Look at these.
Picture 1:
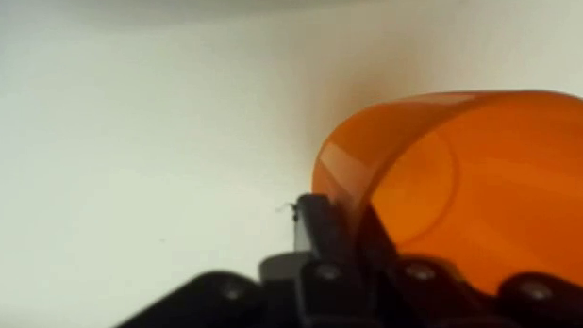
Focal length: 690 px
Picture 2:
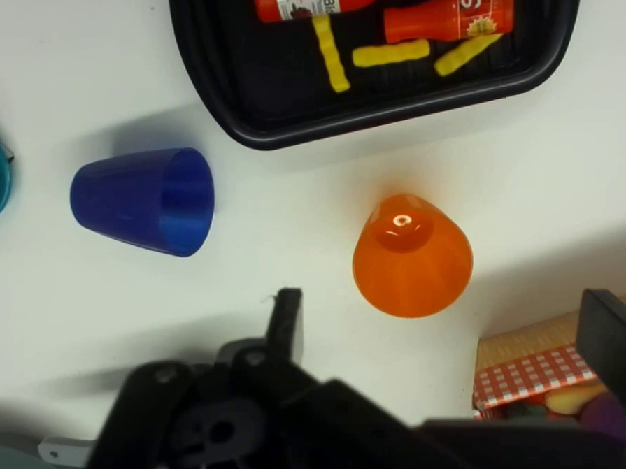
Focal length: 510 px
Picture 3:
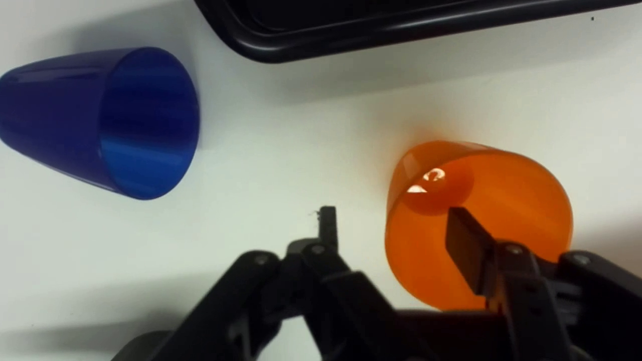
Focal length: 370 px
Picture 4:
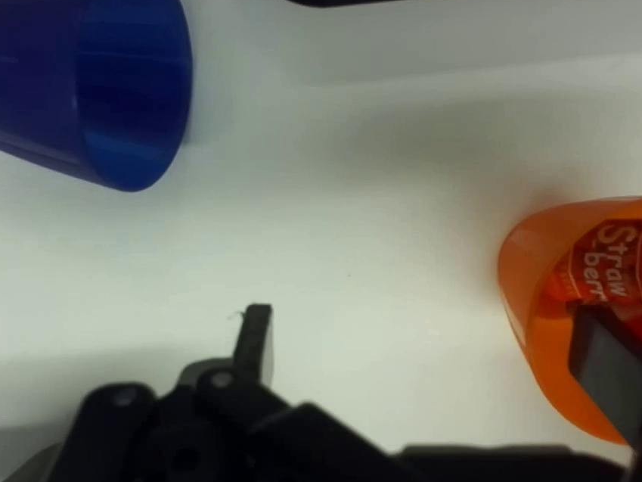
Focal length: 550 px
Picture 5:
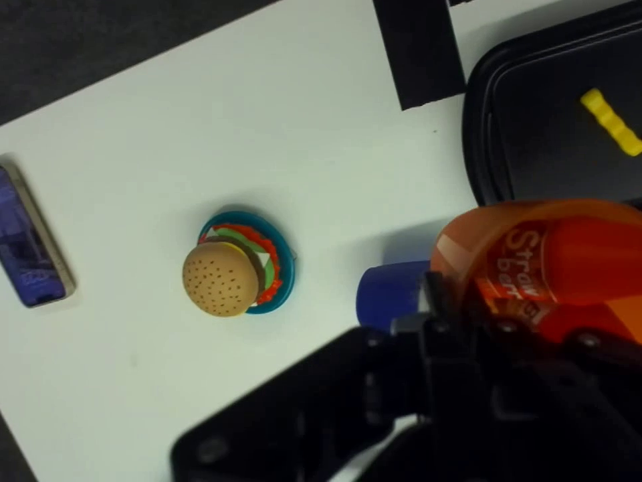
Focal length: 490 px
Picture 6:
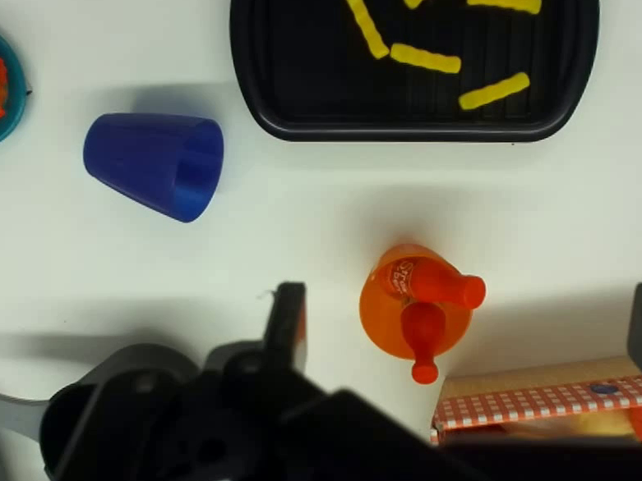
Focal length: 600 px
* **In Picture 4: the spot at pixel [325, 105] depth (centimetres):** 22.9
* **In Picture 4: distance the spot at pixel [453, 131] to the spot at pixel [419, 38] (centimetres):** 3.9
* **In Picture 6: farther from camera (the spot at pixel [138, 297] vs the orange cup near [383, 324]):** spot at pixel [138, 297]
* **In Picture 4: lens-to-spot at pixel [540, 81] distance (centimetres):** 22.5
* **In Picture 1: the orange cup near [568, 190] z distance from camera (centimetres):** 19.8
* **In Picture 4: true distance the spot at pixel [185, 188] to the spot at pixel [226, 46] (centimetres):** 6.1
